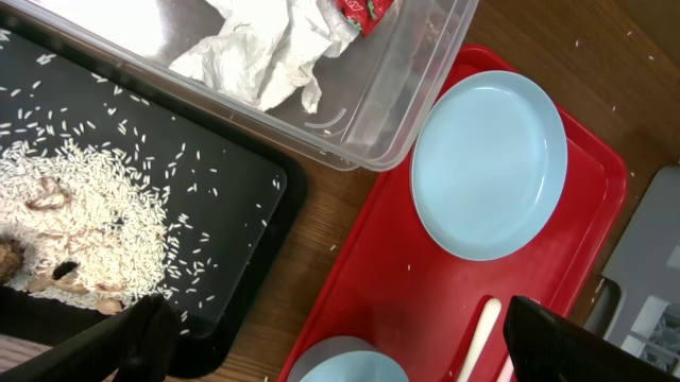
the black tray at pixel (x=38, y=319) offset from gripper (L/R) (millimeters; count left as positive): 220
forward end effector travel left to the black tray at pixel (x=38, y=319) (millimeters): 112
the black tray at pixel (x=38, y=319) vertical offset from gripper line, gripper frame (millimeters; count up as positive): -122
